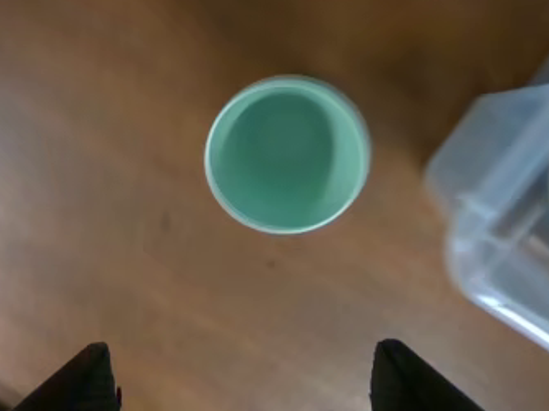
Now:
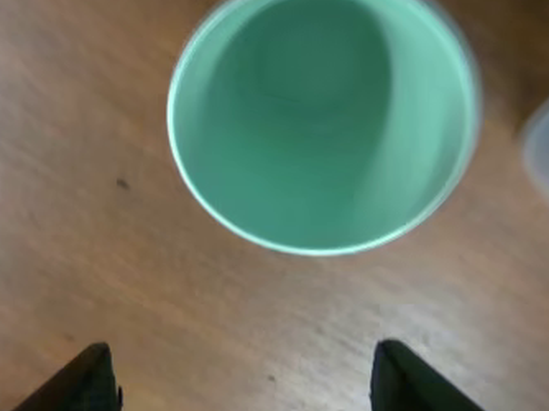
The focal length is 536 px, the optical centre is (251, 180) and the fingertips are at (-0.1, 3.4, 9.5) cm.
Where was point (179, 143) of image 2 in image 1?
[213, 174]
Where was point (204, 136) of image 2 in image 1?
[227, 174]
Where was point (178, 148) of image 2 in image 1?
[212, 176]
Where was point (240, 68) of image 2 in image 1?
[244, 136]
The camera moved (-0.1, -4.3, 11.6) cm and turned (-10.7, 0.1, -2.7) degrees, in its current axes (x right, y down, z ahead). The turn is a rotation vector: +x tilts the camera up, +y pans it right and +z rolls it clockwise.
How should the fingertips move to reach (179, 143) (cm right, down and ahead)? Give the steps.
In image 1: (213, 174)
Lens distortion: small
Without the rotation = (213, 174) rotated by (10.7, -0.1, 2.7) degrees = (214, 71)
Disparity in y = 71 - 143 = -72 px
Pixels from centre = 71 - 180 = -109 px
Depth = (focal length * move down - pixels from centre * move ahead) / disparity = (536 * (-4.3) - (-109) * 11.6) / (-72) = (-2304.8 - (-1264.4)) / (-72) = -1040.4 / (-72) = 14.5 cm
Right of the camera = (x - centre x) * depth / focal length = (179 - 251) * 14.5 / 536 = -1.9 cm
Down from the camera = (y - centre y) * depth / focal length = (143 - 180) * 14.5 / 536 = -1.0 cm
From the fingertips = (right, down, depth) - fingertips = (-1.9, -1.0, 14.5) - (-0.1, 3.4, 9.5) = (-1.8, -4.4, 5.0) cm
Is that point where the fingertips would close? no
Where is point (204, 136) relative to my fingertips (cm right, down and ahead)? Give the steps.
In image 1: (227, 174)
Lens distortion: small
Without the rotation = (227, 174) rotated by (10.7, -0.1, 2.7) degrees = (228, 71)
Disparity in y = 71 - 136 = -65 px
Pixels from centre = 71 - 180 = -109 px
Depth = (focal length * move down - pixels from centre * move ahead) / disparity = (536 * (-4.3) - (-109) * 11.6) / (-65) = (-2304.8 - (-1264.4)) / (-65) = -1040.4 / (-65) = 16.0 cm
Right of the camera = (x - centre x) * depth / focal length = (204 - 251) * 16.0 / 536 = -1.4 cm
Down from the camera = (y - centre y) * depth / focal length = (136 - 180) * 16.0 / 536 = -1.3 cm
From the fingertips = (right, down, depth) - fingertips = (-1.4, -1.3, 16.0) - (-0.1, 3.4, 9.5) = (-1.3, -4.7, 6.5) cm
Is that point where the fingertips would close? no
